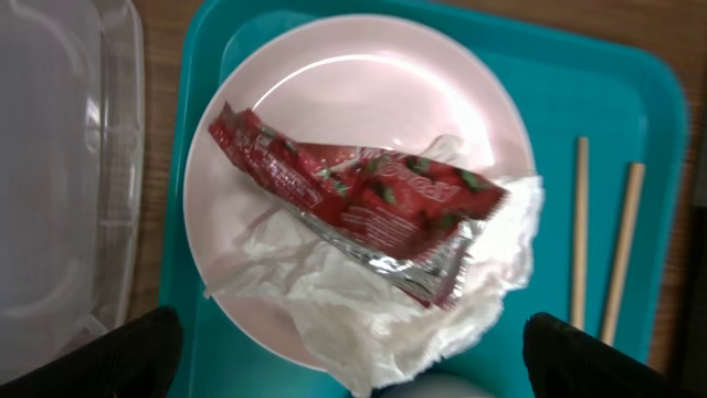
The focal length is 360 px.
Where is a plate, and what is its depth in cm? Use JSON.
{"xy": [365, 81], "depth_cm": 19.8}
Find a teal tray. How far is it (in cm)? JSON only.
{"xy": [592, 88], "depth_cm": 23.0}
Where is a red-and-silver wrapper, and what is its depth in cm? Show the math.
Location: (396, 206)
Opposite edges: (212, 136), (469, 247)
Apparent span = sqrt((469 - 212)**2 + (247 - 136)**2) = 280 px
Physical span ~ 12.4 cm
Distance from the camera = focal length * physical span / apparent span = 360 * 12.4 / 280 = 15.9 cm
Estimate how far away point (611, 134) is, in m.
0.23
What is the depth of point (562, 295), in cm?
23.8
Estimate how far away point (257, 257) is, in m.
0.18
